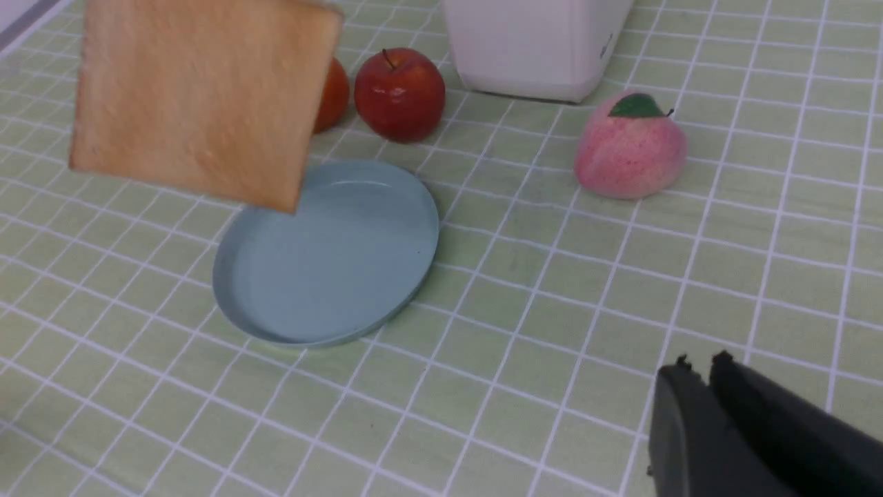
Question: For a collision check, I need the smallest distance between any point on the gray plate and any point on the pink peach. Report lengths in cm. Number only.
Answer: 11

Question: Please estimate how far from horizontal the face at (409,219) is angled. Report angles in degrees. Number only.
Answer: 7

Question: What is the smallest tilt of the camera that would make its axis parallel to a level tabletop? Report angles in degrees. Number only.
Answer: 50

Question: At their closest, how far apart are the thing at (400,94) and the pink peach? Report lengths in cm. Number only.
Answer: 14

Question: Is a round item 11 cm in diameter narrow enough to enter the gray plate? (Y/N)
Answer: Y

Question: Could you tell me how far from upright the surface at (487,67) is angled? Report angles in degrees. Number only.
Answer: 2

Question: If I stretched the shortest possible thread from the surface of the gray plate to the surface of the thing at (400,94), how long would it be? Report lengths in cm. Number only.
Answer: 2

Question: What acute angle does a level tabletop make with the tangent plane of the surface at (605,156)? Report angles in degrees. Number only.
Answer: 61

